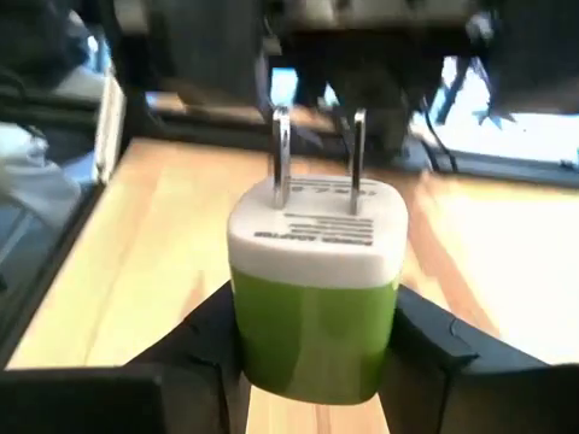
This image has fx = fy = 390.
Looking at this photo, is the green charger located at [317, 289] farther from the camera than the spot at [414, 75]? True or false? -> False
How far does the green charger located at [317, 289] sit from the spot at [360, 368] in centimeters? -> 1.9 cm
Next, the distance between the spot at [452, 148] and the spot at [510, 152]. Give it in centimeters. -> 11.1 cm
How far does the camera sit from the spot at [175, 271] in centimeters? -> 35.4 cm
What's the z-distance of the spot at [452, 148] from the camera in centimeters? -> 63.2 cm
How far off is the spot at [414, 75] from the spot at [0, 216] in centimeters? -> 179.3 cm
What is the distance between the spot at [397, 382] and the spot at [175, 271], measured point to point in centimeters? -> 30.2 cm
